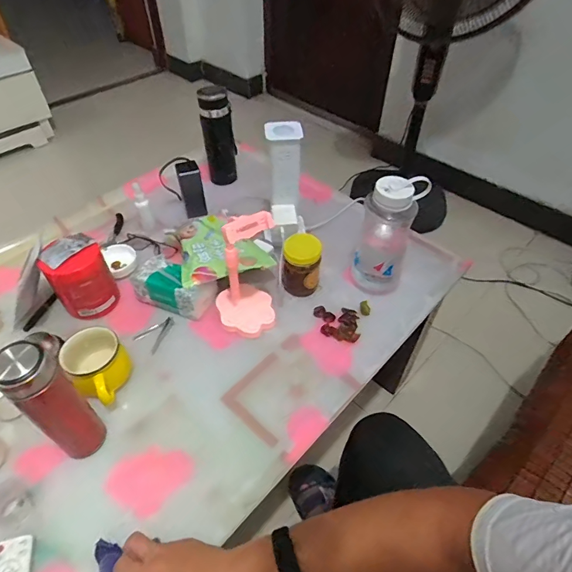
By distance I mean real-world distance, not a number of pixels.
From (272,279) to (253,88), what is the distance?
7.177 ft

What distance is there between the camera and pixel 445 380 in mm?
1609

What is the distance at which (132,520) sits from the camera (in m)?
0.575

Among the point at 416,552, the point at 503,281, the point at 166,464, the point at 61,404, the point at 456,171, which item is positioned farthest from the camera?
the point at 456,171

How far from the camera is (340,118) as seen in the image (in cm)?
268.3

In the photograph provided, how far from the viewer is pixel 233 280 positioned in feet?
2.528

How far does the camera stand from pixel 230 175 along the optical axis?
1098mm

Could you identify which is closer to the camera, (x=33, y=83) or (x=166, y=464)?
(x=166, y=464)

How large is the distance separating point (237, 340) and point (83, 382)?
26.8 centimetres

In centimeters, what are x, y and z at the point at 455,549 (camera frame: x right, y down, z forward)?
(17.3, 26.9, 41.4)

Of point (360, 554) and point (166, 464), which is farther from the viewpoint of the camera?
point (166, 464)

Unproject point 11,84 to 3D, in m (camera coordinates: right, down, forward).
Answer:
(-1.404, -1.030, 2.077)

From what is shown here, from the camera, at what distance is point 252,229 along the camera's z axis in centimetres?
60.6

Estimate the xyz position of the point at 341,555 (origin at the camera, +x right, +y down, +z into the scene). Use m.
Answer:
(0.060, 0.288, 0.434)

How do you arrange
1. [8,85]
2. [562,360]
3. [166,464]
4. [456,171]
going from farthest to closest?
[456,171] > [8,85] > [562,360] > [166,464]

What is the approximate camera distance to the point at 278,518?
3.345 ft

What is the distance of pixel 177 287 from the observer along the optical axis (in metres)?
0.757

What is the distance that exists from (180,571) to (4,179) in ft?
8.544

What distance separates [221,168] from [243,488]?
787mm

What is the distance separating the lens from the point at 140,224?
1005 mm

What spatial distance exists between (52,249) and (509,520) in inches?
30.19

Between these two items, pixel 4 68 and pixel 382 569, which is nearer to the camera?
pixel 382 569

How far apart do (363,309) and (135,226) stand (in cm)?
60.3
